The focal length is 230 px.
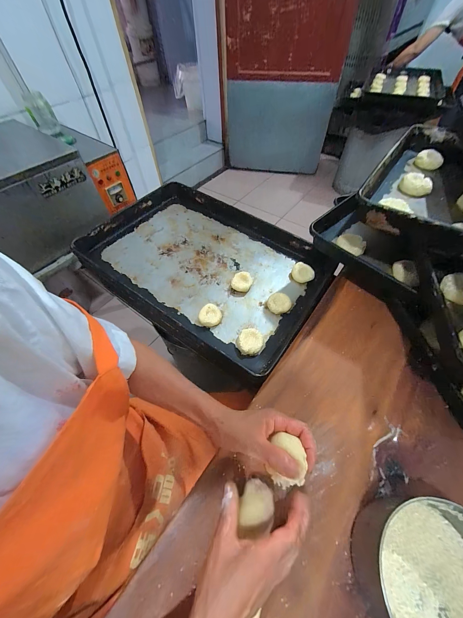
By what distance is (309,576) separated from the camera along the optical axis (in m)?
0.27

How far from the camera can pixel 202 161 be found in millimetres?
2239

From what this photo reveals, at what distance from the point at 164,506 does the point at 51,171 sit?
92.8 centimetres

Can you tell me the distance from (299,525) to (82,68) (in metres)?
1.68

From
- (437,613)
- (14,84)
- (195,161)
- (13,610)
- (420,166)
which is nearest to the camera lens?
(13,610)

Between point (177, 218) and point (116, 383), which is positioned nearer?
point (116, 383)

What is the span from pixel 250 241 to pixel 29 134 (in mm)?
1016

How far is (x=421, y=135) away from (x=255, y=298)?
55.5cm

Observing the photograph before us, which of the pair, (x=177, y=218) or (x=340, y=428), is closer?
(x=340, y=428)

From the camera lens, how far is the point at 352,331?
1.469ft

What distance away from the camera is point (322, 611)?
0.841 ft

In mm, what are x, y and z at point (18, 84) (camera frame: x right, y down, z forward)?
(-829, -876, 915)

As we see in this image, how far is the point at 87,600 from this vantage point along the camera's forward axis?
0.971ft

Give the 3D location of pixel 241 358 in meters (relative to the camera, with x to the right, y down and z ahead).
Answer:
(0.022, 0.106, 0.506)

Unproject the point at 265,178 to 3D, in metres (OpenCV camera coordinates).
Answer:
(0.327, -1.238, 2.235)

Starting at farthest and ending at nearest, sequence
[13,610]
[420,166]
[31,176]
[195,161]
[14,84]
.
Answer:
[195,161] > [14,84] > [31,176] > [420,166] > [13,610]

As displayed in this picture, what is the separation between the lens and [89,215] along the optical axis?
2.729 feet

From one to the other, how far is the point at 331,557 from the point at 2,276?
1.498ft

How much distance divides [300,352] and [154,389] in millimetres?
256

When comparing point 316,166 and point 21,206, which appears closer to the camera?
point 21,206

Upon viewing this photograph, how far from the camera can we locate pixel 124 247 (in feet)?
2.21

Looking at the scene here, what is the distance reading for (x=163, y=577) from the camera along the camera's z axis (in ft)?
0.89

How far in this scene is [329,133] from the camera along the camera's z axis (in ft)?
6.85
